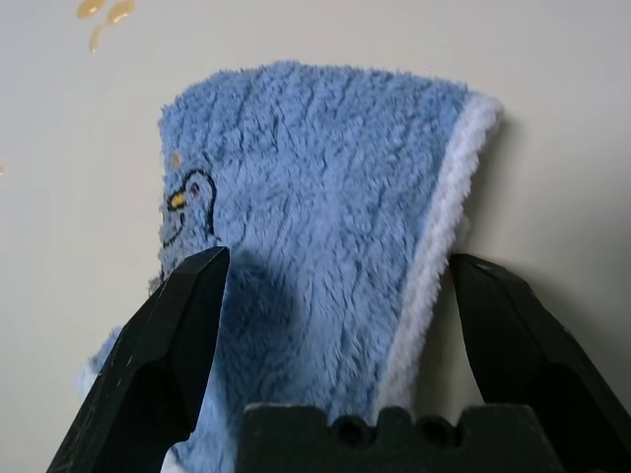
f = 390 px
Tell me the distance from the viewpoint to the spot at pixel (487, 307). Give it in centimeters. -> 9.8
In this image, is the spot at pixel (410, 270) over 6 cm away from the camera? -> yes
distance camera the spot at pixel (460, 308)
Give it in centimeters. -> 11.3
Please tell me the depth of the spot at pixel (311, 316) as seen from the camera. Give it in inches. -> 4.7
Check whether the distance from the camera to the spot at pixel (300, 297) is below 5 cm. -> no
